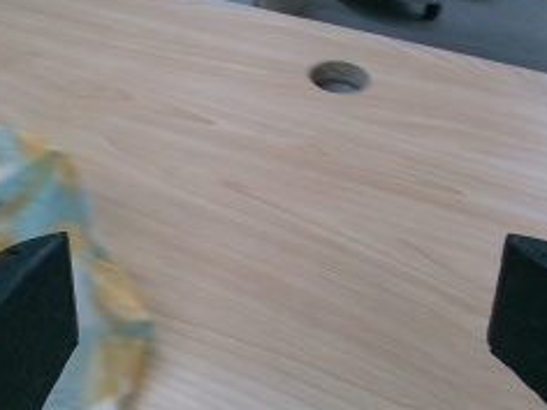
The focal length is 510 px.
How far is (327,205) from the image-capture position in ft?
1.036

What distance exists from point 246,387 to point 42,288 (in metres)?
0.166

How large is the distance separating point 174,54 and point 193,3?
10.0cm

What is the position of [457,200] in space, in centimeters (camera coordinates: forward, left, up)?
(32.6, -11.5, 0.3)

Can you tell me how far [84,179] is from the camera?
1.049 feet

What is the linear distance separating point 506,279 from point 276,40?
0.400m

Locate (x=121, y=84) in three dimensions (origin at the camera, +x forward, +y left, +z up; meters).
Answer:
(0.398, 0.122, 0.096)

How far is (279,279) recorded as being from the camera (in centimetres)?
27.4

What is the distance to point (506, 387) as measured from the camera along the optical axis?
0.239 m

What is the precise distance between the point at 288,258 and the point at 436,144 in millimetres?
152

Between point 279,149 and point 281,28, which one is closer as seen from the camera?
point 279,149

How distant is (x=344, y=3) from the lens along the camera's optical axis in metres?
1.829

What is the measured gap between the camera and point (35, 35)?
1.465 ft

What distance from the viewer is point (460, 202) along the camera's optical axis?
325mm

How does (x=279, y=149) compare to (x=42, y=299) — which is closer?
(x=42, y=299)

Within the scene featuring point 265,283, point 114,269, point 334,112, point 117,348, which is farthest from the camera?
point 334,112

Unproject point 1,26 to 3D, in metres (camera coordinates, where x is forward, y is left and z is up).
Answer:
(0.455, 0.253, 0.166)

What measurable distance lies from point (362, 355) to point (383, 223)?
91mm

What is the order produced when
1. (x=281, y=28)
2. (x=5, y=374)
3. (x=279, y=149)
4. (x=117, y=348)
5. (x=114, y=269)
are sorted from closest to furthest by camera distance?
(x=5, y=374) → (x=117, y=348) → (x=114, y=269) → (x=279, y=149) → (x=281, y=28)

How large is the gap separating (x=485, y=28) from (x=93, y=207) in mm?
1747

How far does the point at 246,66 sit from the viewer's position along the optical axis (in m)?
0.425

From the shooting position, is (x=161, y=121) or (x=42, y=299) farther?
(x=161, y=121)

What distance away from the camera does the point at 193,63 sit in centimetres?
42.5
